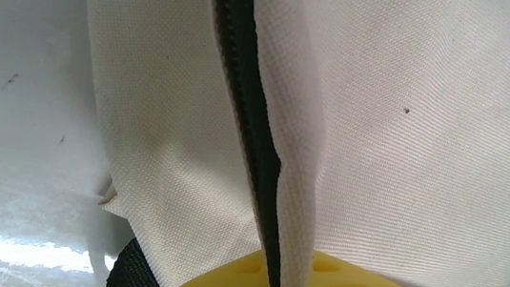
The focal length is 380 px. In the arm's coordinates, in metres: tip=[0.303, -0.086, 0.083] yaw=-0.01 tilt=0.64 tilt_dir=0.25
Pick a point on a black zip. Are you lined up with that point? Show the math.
Black zip: pixel (240, 33)
Going straight down, the gripper lands at: (204, 194)
Gap right in the image ≈ -0.016 m, after correcting for the viewing angle (in raw pixels, the point is right of the landing spot)
Gap up in the image ≈ 0.058 m
Image right, in the arm's axes = (cos(yaw), sin(yaw)) = (cos(-0.01), sin(-0.01)) = (1.000, -0.010)
Image up, in the arm's axes = (-sin(yaw), cos(yaw)) = (0.010, 1.000)
Move = gap right × image right + gap up × image up = -0.016 × (1.000, -0.010) + 0.058 × (0.010, 1.000) = (-0.015, 0.058) m
Goal = tip + move = (0.303, -0.086) + (-0.015, 0.058) = (0.288, -0.028) m
Distance to move = √((-0.015)² + 0.058²) = 0.060 m
Lined up (within 0.02 m)? 0.060 ≥ 0.02, so no
